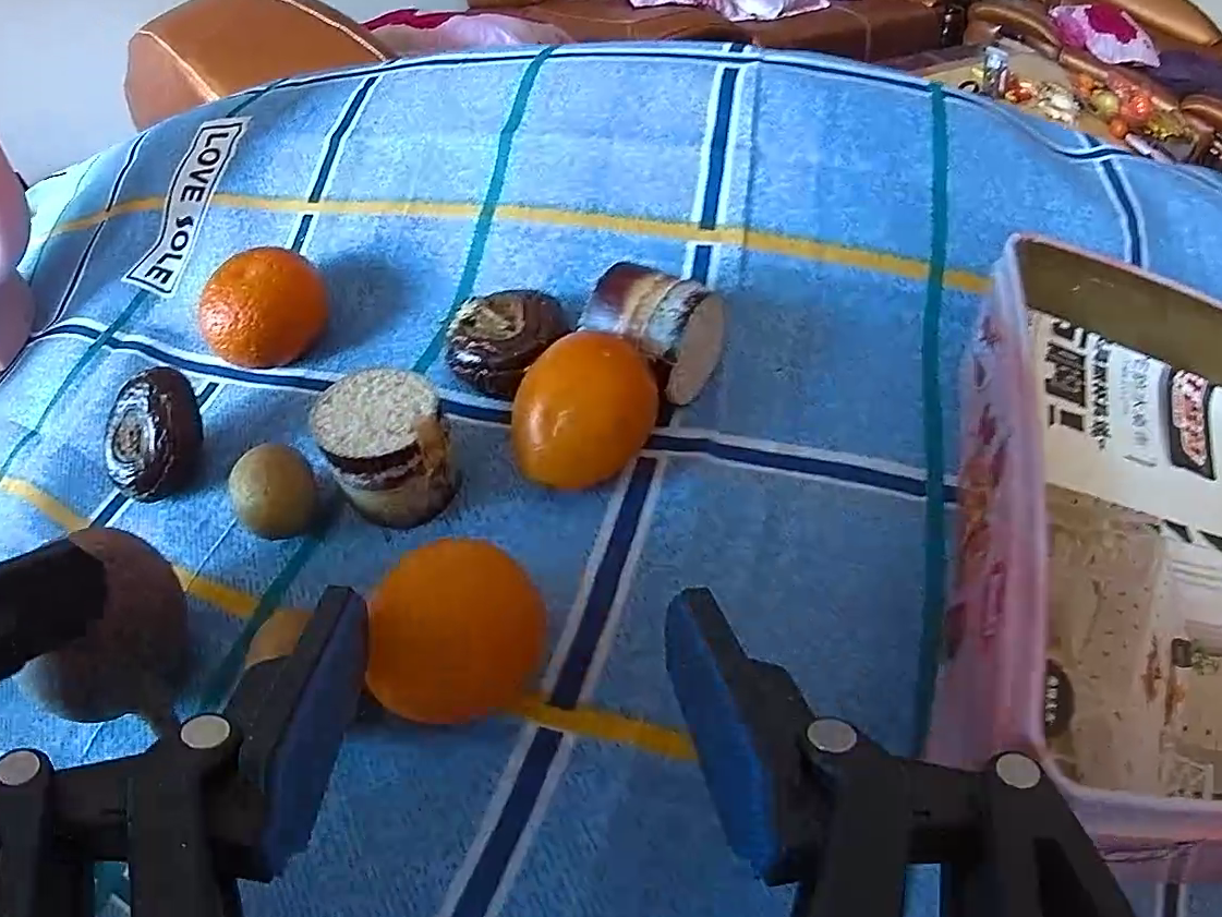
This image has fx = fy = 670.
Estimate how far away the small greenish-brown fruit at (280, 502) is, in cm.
17.7
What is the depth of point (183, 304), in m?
0.264
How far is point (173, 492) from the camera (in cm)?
19.4
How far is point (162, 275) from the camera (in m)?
0.276
